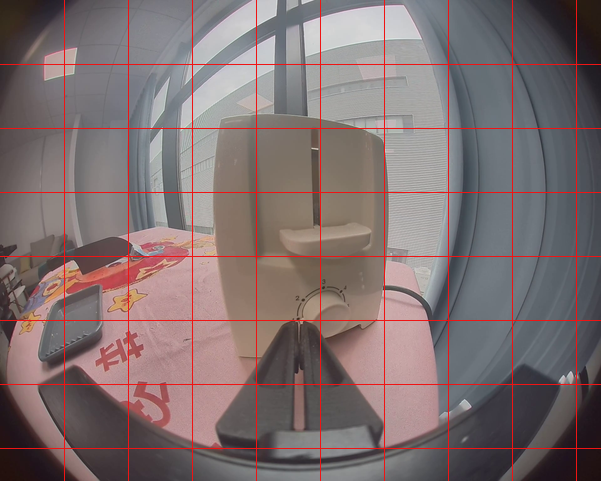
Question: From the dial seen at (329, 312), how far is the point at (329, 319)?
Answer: Around 5mm.

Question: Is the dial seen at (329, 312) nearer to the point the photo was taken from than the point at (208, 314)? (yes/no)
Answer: Yes

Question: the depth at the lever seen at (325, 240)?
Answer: It's about 76mm away.

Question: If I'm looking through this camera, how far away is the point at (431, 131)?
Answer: I'd estimate 379mm.

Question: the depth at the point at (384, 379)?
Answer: 80mm, roughly.

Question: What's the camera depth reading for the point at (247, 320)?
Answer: It's about 95mm away.

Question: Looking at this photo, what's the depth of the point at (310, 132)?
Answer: Looks like 84mm.

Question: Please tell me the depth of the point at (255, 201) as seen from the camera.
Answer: It's roughly 80mm from the lens.

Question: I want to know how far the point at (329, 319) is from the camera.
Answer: 94mm, roughly.

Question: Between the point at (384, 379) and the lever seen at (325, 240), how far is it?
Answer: roughly 103mm

